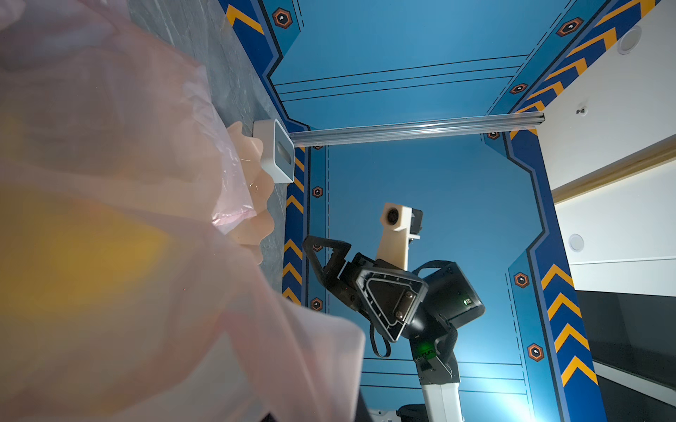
please estimate depth for point (510, 170)
Options: 854 millimeters | 1745 millimeters | 204 millimeters | 418 millimeters
=> 854 millimeters
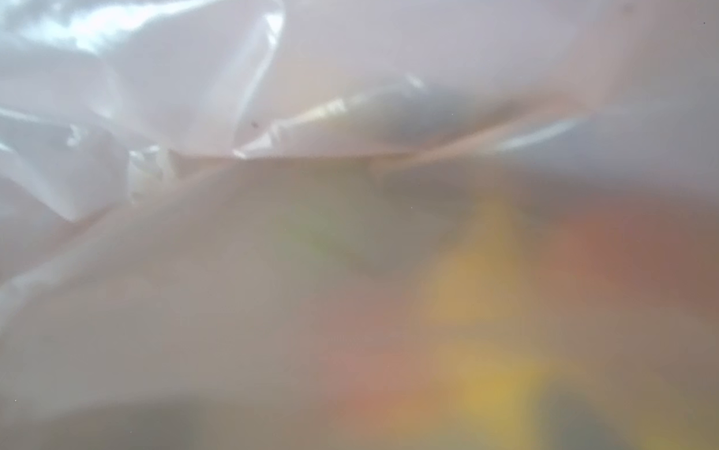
please estimate depth for point (576, 394)
Options: 118 millimeters | 73 millimeters
=> 118 millimeters
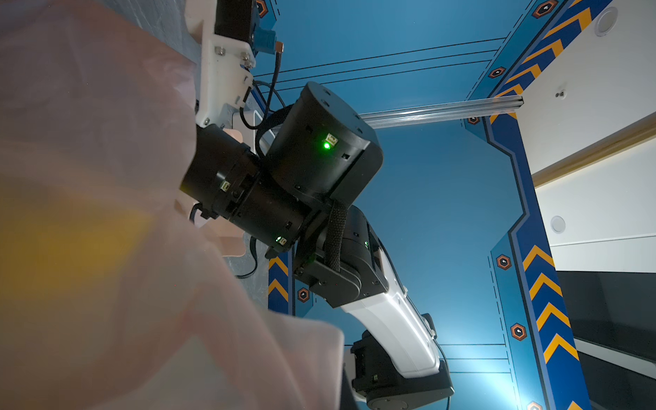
please estimate depth for point (343, 117)
Options: 40 millimeters | 77 millimeters | 151 millimeters | 20 millimeters
=> 151 millimeters
